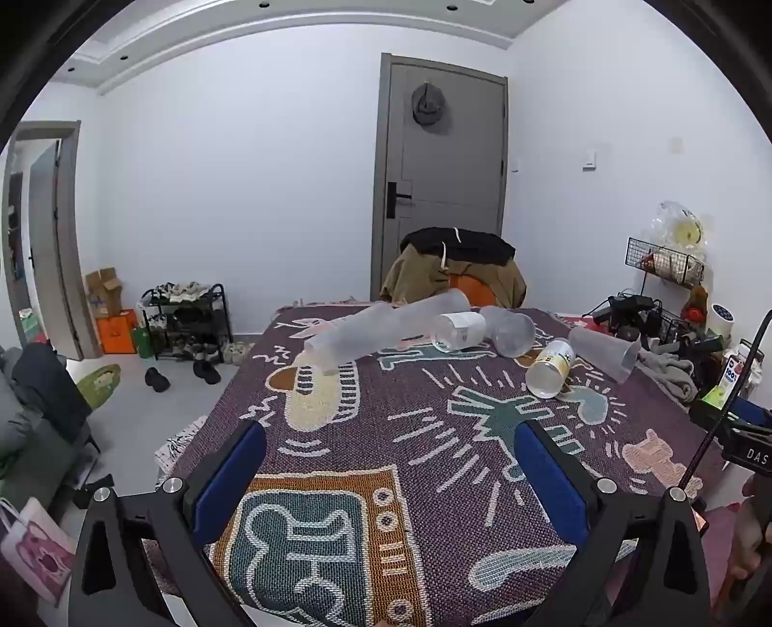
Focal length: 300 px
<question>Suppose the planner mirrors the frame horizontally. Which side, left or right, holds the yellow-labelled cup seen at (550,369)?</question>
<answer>Left.</answer>
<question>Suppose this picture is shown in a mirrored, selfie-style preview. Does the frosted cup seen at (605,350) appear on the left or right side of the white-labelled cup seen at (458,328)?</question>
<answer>Left.</answer>
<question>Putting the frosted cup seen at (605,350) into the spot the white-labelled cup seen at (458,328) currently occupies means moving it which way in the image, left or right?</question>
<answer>Left.</answer>
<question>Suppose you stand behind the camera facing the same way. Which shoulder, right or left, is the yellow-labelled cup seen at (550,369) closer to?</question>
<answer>Right.</answer>
